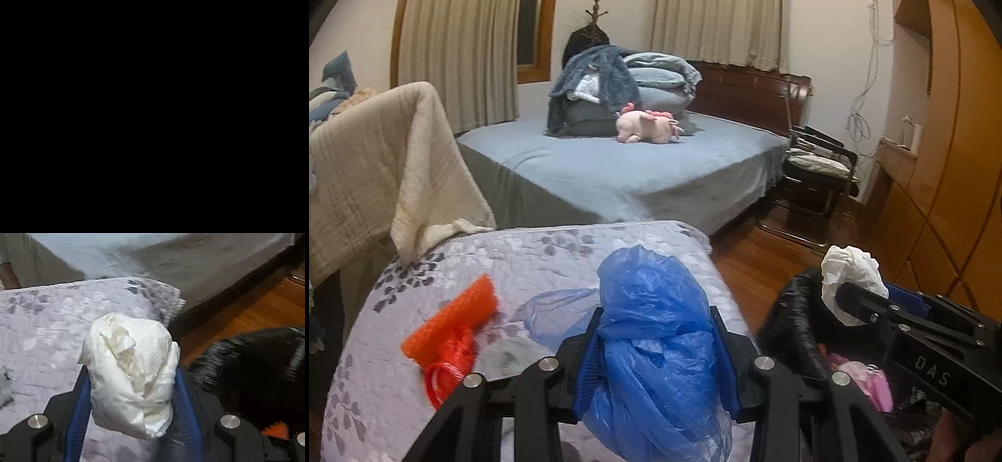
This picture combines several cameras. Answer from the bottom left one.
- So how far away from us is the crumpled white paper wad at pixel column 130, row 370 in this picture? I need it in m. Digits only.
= 0.103
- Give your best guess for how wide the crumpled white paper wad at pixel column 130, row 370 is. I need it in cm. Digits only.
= 3.7
